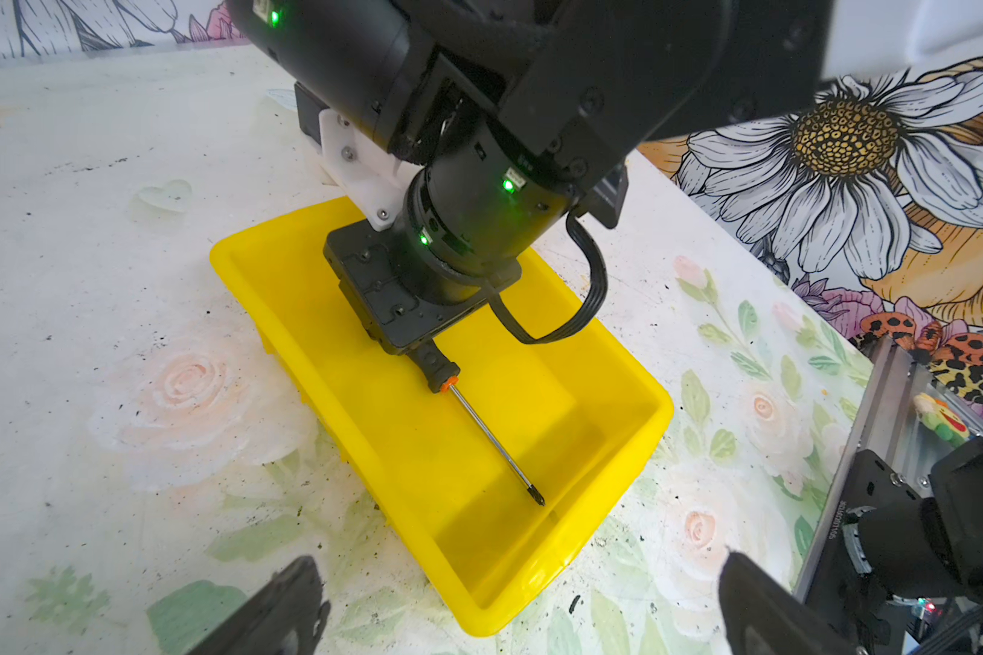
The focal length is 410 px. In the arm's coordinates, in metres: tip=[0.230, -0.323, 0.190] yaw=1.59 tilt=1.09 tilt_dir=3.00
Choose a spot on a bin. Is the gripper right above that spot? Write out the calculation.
Bin: pixel (660, 402)
Going straight down, the gripper lands at: (451, 615)
Gap right in the image ≈ 0.125 m
Gap up in the image ≈ 0.111 m
Image right, in the arm's axes = (cos(yaw), sin(yaw)) = (cos(1.59), sin(1.59)) = (-0.019, 1.000)
Image up, in the arm's axes = (-sin(yaw), cos(yaw)) = (-1.000, -0.019)
Move = gap right × image right + gap up × image up = 0.125 × (-0.019, 1.000) + 0.111 × (-1.000, -0.019) = (-0.113, 0.123) m
Target = tip + move = (0.230, -0.323) + (-0.113, 0.123) = (0.117, -0.200) m
Length of the move = √((-0.113)² + 0.123²) = 0.167 m
Lined up (within 0.02 m)? 0.167 ≥ 0.02, so no
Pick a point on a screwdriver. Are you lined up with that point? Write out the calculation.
Screwdriver: pixel (491, 439)
Going straight down, the gripper lands at: (451, 615)
Gap right in the image ≈ 0.029 m
Gap up in the image ≈ 0.104 m
Image right, in the arm's axes = (cos(yaw), sin(yaw)) = (cos(1.59), sin(1.59)) = (-0.019, 1.000)
Image up, in the arm's axes = (-sin(yaw), cos(yaw)) = (-1.000, -0.019)
Move = gap right × image right + gap up × image up = 0.029 × (-0.019, 1.000) + 0.104 × (-1.000, -0.019) = (-0.105, 0.027) m
Target = tip + move = (0.230, -0.323) + (-0.105, 0.027) = (0.125, -0.296) m
Length of the move = √((-0.105)² + 0.027²) = 0.108 m
Lined up (within 0.02 m)? 0.108 ≥ 0.02, so no
